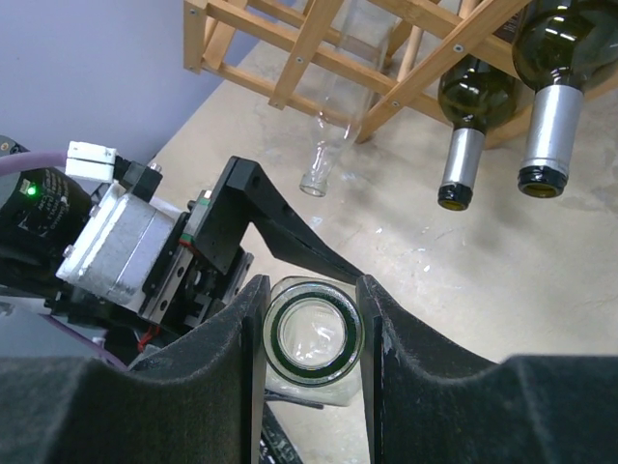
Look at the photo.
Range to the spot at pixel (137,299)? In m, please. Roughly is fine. 0.21
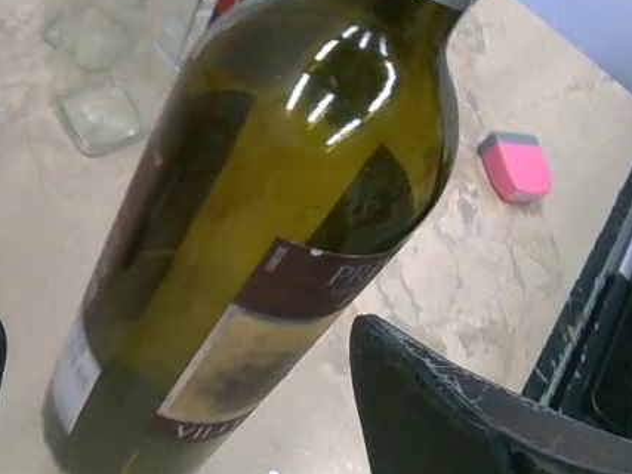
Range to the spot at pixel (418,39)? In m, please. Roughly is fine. 0.14
